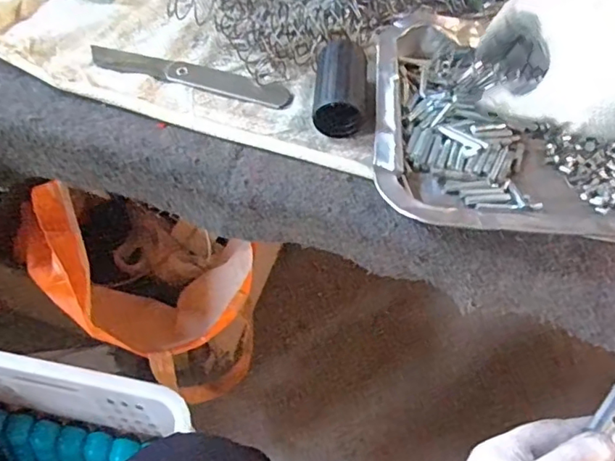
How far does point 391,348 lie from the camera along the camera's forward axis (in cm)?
92.4

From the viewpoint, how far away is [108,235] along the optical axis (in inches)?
29.70

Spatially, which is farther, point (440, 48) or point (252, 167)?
point (440, 48)

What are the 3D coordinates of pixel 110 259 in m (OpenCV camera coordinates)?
(-0.274, 0.041, 0.756)

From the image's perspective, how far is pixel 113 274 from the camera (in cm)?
75.6

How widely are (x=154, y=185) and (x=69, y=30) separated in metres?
0.137

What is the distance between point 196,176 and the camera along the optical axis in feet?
1.142

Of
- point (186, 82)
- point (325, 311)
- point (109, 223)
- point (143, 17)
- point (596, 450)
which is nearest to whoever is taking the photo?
point (596, 450)

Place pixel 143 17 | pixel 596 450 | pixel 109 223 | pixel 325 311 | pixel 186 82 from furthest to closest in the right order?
pixel 325 311 > pixel 109 223 > pixel 143 17 > pixel 186 82 > pixel 596 450

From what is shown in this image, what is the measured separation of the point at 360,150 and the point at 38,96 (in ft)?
0.731

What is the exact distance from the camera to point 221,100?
0.376 metres

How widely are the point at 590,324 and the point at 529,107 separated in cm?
13.8

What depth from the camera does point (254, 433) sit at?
815mm

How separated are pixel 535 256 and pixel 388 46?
0.169 m

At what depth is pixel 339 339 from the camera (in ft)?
3.050

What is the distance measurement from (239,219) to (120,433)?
0.473 m

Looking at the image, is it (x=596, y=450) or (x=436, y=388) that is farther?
(x=436, y=388)

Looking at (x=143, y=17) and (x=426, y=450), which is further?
(x=426, y=450)

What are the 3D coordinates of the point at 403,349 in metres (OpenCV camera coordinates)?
(0.163, 0.203, 0.922)

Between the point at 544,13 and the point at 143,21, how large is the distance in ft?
0.940

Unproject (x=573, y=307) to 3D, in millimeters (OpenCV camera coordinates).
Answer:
(160, 46, 326)

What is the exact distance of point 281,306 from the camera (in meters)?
0.930

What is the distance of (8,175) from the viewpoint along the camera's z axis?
16.13 inches
